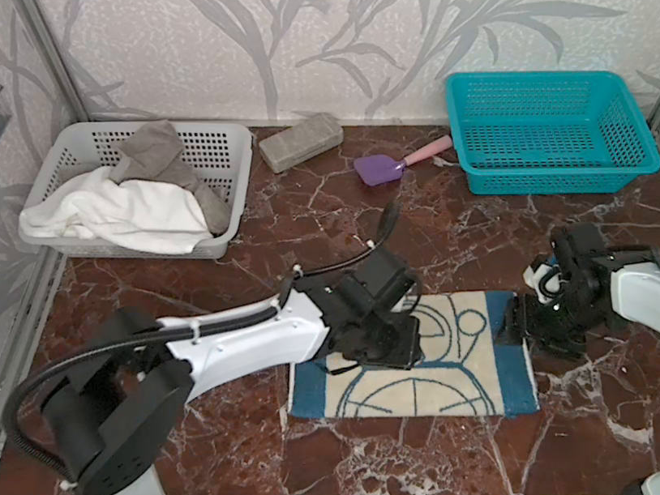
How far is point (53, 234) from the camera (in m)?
0.935
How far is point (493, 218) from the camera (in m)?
1.104
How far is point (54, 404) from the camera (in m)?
0.481
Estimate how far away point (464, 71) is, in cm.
120.4
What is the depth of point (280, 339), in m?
0.570
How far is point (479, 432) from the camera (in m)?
0.857
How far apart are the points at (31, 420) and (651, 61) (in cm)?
125.4
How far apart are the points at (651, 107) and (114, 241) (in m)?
1.084
